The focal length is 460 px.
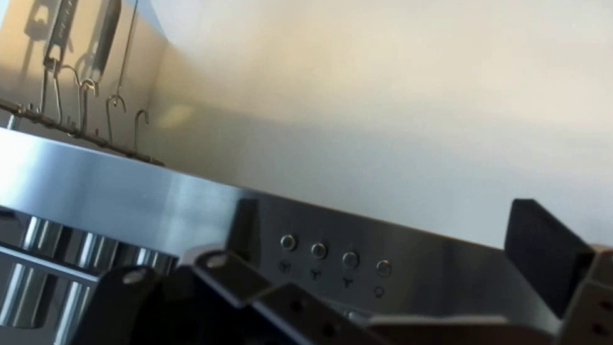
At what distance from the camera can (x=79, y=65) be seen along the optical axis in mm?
568

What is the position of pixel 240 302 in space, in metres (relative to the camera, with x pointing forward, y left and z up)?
(0.097, 0.014, -0.027)

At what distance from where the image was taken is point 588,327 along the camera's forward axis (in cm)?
8.8

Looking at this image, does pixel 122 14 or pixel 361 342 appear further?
pixel 122 14

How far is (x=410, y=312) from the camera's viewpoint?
0.798 ft

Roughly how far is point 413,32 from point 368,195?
0.286m

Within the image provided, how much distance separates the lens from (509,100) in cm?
71.9

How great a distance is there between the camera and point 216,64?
0.833 m

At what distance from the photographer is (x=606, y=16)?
71.5 cm

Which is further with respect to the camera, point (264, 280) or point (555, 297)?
point (555, 297)

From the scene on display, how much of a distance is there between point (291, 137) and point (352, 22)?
0.745 ft

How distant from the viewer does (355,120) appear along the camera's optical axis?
0.762m

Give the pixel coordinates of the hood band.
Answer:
(97,188)

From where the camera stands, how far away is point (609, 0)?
28.27 inches

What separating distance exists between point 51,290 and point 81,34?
372 mm

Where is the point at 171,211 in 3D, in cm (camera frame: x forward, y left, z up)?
(27.2, 8.1, -2.3)

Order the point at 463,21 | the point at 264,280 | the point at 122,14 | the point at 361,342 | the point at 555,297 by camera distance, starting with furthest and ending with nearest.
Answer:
the point at 463,21 > the point at 122,14 > the point at 555,297 > the point at 264,280 > the point at 361,342
